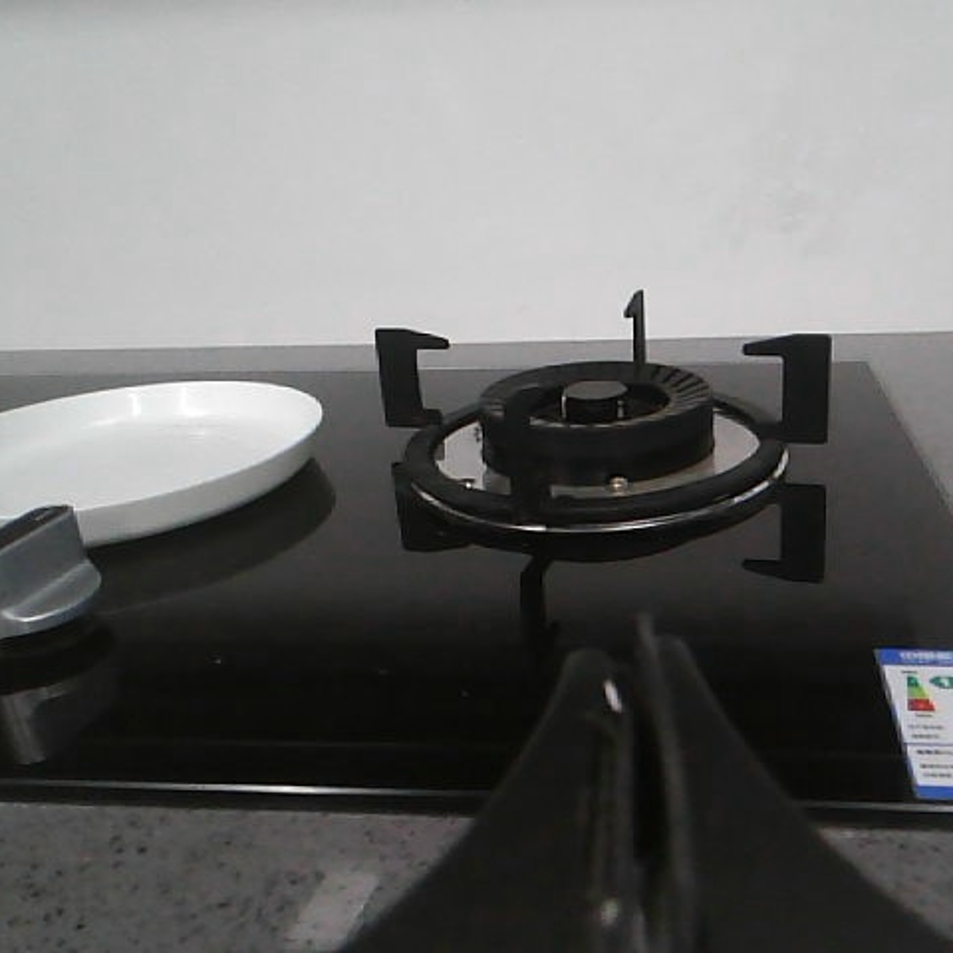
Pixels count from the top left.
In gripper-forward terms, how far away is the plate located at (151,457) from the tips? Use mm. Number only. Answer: 349
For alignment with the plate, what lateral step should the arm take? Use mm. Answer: 230 left
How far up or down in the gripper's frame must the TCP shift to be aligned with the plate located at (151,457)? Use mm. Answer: 99 down
